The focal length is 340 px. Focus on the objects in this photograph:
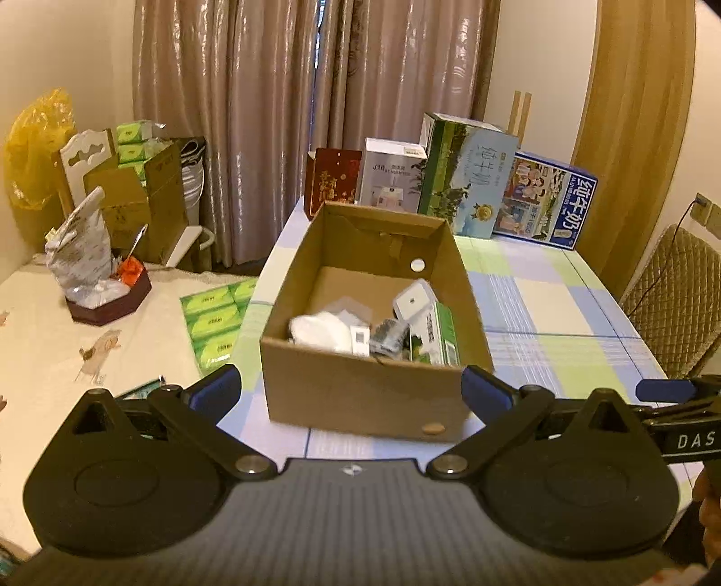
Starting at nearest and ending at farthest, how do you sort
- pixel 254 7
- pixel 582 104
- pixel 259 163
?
pixel 582 104, pixel 254 7, pixel 259 163

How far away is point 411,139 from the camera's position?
1521mm

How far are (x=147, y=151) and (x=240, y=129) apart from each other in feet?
1.748

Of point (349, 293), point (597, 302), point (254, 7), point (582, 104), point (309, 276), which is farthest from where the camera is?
point (254, 7)

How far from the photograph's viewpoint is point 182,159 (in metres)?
1.284

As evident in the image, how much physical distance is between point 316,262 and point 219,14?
57.73 inches

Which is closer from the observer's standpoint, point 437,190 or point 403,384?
point 403,384

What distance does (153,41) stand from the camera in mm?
1202

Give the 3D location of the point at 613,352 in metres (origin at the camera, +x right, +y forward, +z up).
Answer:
(0.510, 0.497, -0.131)

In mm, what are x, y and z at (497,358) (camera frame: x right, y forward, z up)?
(225, 478, -113)

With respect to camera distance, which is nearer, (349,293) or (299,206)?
(349,293)

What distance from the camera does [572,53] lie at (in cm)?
66.7

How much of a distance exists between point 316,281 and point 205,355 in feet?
0.971

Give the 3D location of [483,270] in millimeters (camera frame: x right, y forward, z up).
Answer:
(281, 681, 31)

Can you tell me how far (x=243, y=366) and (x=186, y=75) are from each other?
166.1 centimetres

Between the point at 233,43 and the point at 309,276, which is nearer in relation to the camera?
the point at 309,276

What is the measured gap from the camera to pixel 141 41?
1161 millimetres

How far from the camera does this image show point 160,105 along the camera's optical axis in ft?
4.701

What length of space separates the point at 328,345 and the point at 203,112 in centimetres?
154.6

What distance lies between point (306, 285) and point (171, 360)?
45.8 cm

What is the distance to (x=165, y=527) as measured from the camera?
0.038 m

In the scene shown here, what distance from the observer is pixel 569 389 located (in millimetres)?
426

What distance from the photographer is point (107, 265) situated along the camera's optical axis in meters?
0.873
